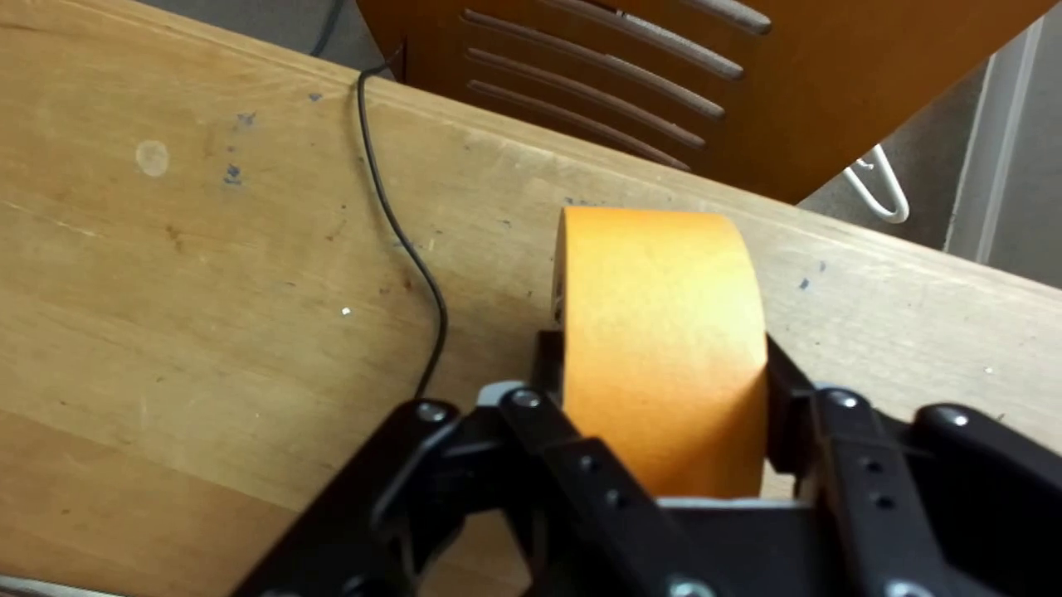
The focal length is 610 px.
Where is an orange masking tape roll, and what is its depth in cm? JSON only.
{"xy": [663, 323], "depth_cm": 14.8}
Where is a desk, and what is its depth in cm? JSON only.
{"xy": [250, 373], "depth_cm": 25.8}
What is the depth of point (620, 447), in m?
0.14
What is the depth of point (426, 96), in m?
0.28
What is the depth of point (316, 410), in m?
0.26
